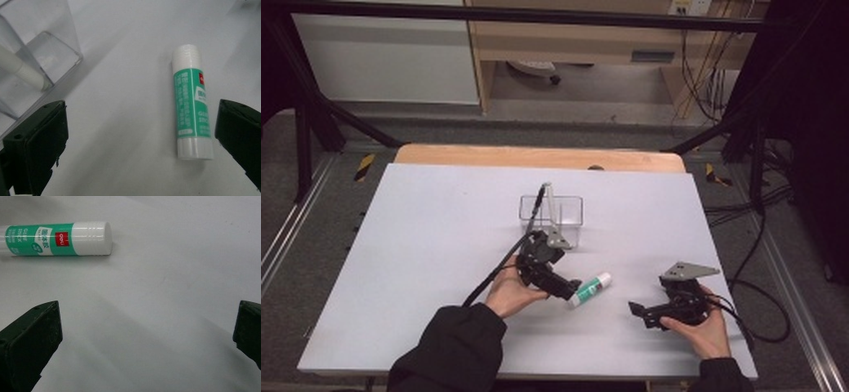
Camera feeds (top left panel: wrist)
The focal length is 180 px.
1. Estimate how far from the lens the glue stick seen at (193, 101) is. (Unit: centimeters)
13.8cm
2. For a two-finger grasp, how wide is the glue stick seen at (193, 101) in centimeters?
2.4cm
